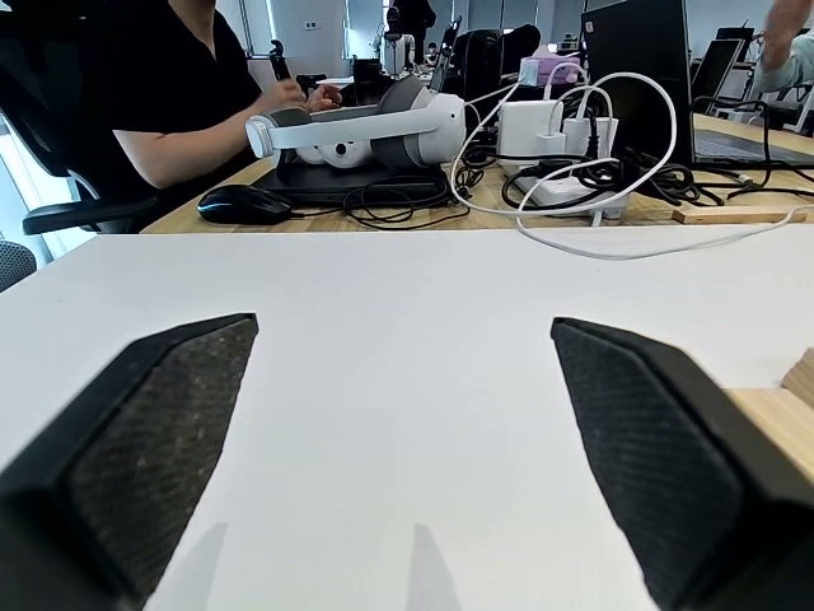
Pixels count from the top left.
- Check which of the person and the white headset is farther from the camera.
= person
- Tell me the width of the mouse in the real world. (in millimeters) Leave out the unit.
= 50
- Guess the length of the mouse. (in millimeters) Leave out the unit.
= 117
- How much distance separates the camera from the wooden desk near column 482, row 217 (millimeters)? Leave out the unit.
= 463
